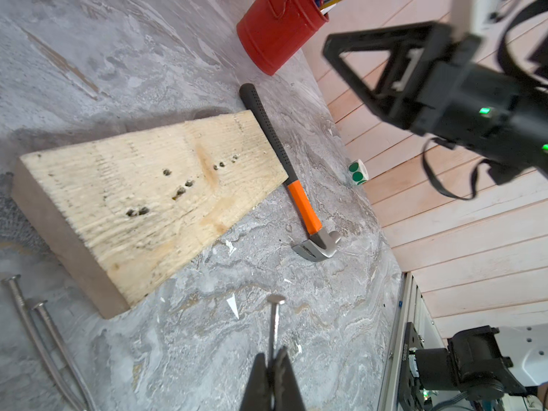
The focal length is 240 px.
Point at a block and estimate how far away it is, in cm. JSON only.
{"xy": [110, 180], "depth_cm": 12.7}
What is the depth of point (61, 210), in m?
0.108
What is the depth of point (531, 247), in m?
0.562
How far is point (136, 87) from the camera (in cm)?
20.9
